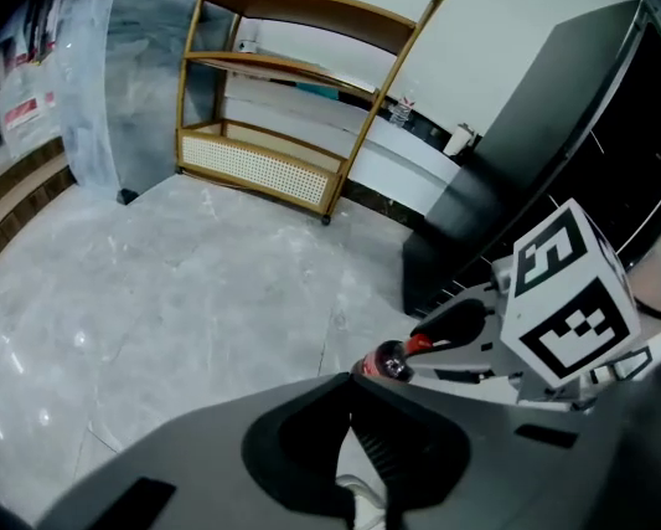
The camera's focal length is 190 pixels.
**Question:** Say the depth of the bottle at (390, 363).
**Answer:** approx. 20.1 cm

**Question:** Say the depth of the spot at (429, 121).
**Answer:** approx. 76.8 cm

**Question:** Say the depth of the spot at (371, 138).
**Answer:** approx. 72.8 cm

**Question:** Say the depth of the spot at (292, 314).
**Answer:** approx. 43.7 cm

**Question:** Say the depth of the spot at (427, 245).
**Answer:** approx. 57.9 cm

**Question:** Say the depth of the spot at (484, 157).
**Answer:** approx. 42.4 cm

